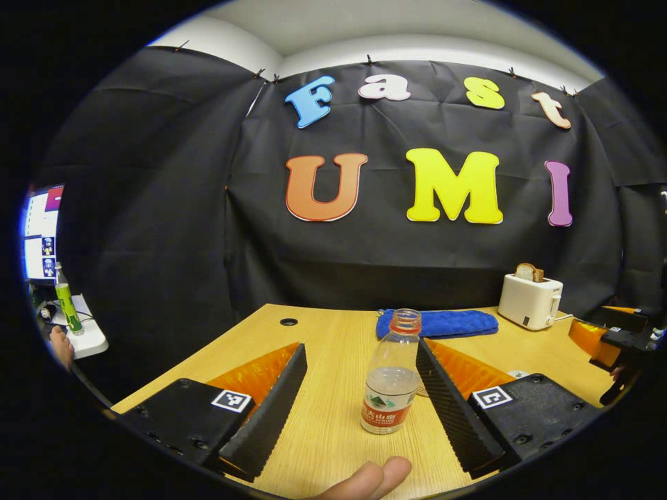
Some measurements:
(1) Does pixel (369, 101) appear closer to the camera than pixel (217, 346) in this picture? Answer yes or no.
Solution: No.
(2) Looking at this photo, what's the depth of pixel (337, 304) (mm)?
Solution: Around 737 mm.
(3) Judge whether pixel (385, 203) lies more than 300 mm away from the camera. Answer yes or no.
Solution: Yes.
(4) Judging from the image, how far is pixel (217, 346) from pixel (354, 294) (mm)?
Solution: Estimated: 465 mm.
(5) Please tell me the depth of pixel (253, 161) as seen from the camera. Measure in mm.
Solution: Depth: 780 mm.
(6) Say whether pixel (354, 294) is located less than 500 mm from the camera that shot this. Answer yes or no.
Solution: No.
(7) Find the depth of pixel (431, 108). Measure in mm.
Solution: The depth is 638 mm.
